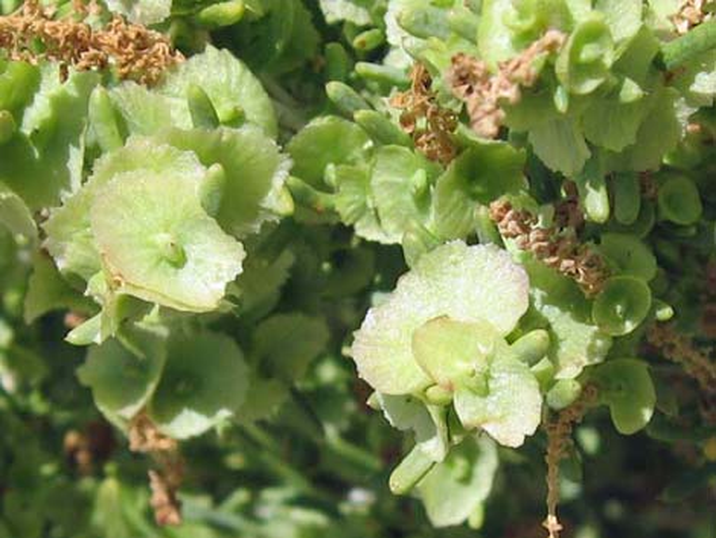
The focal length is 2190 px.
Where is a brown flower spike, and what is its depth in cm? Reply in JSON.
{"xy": [553, 243], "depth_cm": 17.0}
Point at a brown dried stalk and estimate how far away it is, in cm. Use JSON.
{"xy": [561, 451], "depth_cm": 17.8}
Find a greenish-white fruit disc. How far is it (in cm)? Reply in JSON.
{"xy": [163, 241], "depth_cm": 16.7}
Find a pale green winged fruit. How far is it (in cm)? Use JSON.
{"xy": [431, 299], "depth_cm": 16.6}
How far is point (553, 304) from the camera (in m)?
0.170
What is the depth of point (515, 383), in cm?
16.2
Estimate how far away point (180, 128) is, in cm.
16.9
